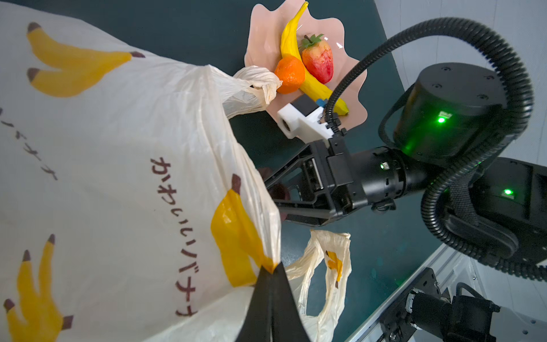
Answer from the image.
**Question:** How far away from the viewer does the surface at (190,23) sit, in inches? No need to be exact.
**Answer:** 12 inches or so.

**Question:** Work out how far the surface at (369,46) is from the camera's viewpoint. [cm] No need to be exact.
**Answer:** 51 centimetres or so.

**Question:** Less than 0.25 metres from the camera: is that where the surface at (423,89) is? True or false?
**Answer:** true

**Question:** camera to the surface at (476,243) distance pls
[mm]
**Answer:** The camera is 172 millimetres from the surface at (476,243).

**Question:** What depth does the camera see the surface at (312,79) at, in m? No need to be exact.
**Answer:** 0.35 metres.

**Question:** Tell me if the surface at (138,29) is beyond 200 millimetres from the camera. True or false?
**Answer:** true

